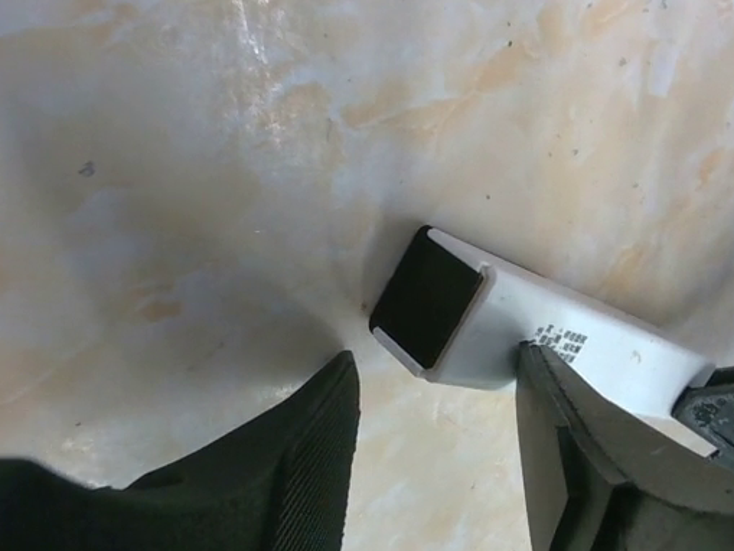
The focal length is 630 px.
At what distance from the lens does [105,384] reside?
0.12 metres

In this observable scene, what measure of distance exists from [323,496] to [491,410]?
10.2 cm

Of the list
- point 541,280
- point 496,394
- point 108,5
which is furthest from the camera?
point 496,394

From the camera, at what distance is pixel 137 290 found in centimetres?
11.6

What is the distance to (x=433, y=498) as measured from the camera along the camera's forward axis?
0.668 feet

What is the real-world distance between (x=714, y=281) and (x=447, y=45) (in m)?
0.19

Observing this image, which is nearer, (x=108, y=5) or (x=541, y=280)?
(x=108, y=5)

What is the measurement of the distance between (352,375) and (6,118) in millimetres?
80

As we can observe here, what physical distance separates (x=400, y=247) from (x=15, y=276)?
0.07 metres

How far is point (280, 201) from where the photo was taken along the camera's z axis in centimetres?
12.3

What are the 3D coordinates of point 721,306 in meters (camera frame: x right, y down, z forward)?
(0.161, 0.014, 0.266)

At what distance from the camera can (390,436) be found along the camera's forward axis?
176 millimetres

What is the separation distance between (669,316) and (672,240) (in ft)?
0.14

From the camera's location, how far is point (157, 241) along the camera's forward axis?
0.11m

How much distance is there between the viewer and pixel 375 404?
166 millimetres

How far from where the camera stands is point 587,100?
0.511 ft

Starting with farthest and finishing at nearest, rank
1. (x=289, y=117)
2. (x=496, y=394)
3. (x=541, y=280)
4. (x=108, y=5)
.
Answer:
(x=496, y=394) → (x=541, y=280) → (x=289, y=117) → (x=108, y=5)

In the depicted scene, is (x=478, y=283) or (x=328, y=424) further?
(x=478, y=283)

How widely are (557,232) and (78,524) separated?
0.505 feet

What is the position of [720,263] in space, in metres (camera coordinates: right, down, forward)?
(0.148, -0.005, 0.245)

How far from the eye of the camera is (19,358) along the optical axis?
0.11m

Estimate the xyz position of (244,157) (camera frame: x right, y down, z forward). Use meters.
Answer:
(-0.021, -0.021, 0.115)
